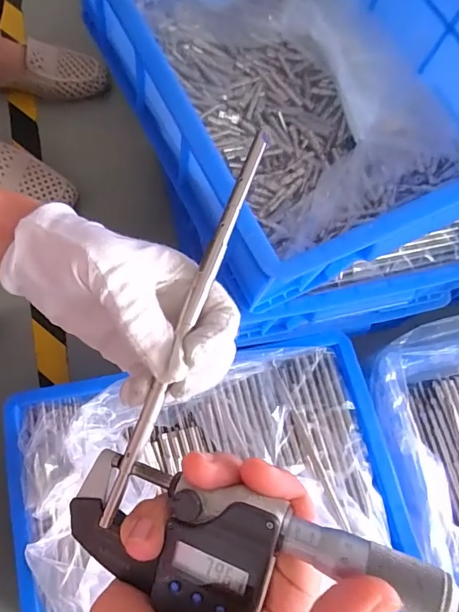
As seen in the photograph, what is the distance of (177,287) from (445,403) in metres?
0.495

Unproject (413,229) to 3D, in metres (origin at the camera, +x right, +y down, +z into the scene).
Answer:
(0.141, -0.057, 0.372)

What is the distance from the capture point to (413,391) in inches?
23.43

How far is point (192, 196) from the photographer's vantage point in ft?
1.503

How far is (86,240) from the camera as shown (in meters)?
0.196

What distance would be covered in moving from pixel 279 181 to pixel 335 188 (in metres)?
0.052

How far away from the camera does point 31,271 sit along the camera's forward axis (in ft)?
0.695

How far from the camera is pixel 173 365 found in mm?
188

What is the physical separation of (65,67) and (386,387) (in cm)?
65.5

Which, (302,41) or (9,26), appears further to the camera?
(9,26)

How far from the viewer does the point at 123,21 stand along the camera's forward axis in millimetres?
382

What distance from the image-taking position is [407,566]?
0.148 m

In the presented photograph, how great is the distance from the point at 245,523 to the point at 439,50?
0.485 m

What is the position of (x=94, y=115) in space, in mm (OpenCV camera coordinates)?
(-224, -307, 727)

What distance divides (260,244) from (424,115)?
0.897ft

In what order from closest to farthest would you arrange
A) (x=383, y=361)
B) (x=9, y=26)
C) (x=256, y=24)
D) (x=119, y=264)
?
1. (x=119, y=264)
2. (x=256, y=24)
3. (x=383, y=361)
4. (x=9, y=26)

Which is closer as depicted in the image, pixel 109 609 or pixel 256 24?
pixel 109 609

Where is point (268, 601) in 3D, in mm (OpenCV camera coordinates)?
(15, 115, 164)

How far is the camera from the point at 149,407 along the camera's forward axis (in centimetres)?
19.4

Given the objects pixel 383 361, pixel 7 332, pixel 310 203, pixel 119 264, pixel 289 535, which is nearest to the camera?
pixel 289 535

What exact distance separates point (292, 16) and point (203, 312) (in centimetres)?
38.2

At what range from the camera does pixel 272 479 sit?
166 millimetres

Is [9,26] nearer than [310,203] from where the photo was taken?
No
